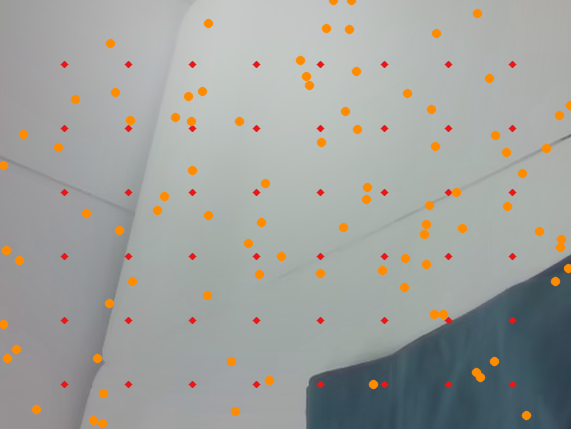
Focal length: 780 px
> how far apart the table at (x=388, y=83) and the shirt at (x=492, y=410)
311 mm.
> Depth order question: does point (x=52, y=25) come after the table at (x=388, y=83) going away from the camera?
Yes.
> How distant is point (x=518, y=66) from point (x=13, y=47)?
769 mm.
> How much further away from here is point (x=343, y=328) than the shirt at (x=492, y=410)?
145 mm.
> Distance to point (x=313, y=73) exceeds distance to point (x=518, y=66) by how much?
261 mm.
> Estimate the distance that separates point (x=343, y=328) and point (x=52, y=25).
746 mm.
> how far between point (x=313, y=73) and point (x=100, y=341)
462 mm.
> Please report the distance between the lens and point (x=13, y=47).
1069 mm.
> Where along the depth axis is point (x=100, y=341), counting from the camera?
1009 mm.
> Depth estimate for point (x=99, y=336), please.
1009 mm.
